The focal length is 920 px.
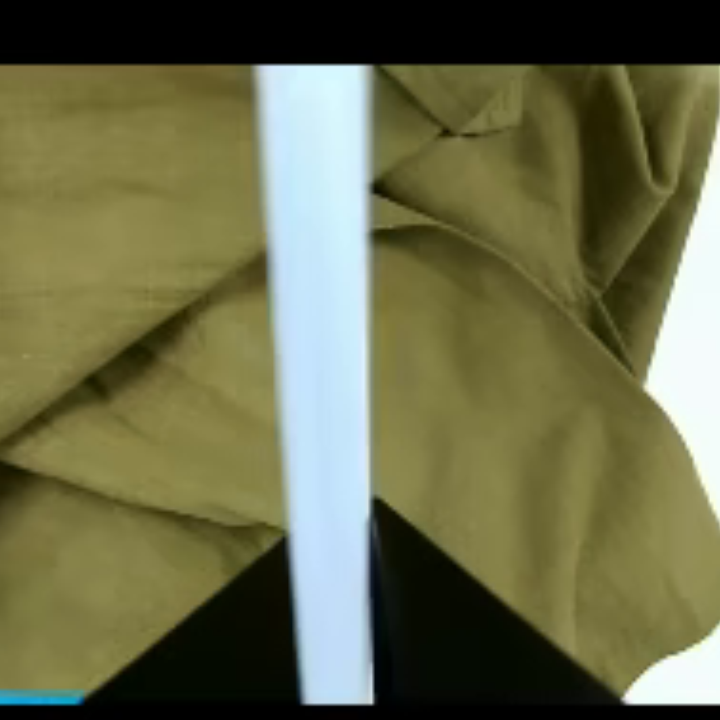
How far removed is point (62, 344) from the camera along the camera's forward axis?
242 mm

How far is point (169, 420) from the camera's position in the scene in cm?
26.9

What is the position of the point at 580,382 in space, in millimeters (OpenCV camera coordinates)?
(77, 8, 320)

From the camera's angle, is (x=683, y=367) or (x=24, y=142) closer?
(x=24, y=142)

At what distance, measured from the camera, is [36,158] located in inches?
9.91

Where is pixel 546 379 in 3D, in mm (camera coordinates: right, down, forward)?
(64, 7, 316)

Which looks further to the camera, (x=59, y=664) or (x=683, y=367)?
(x=683, y=367)

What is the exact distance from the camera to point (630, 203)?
0.331m

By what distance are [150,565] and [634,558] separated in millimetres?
173

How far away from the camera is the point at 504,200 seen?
31.0 cm

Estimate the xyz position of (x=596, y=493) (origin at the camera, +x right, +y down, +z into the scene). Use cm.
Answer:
(8.3, 4.7, 32.3)

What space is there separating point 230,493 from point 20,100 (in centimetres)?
12.5

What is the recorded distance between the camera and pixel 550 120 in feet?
1.061

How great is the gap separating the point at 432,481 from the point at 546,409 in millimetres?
50

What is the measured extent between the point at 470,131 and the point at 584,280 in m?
0.069

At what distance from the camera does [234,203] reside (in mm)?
257

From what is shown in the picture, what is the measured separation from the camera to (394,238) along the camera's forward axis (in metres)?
0.295

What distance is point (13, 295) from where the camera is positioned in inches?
9.43

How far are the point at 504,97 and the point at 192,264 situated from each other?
0.413 feet

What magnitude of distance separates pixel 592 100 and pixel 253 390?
159 mm
